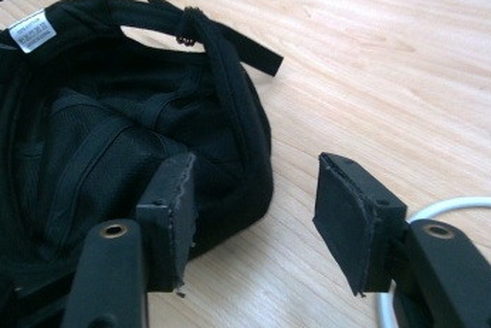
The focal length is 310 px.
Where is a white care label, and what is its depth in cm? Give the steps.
Pixel: (31, 30)
Edge pixels: (16, 41), (48, 23)
Apparent size = sqrt((48 - 16)**2 + (41 - 23)**2) = 37 px
Physical size ~ 2.4 cm
Depth = focal length * physical size / apparent size = 310 * 2.4 / 37 = 20.1 cm
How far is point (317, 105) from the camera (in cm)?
22.4
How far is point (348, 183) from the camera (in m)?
0.084
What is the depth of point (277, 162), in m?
0.197
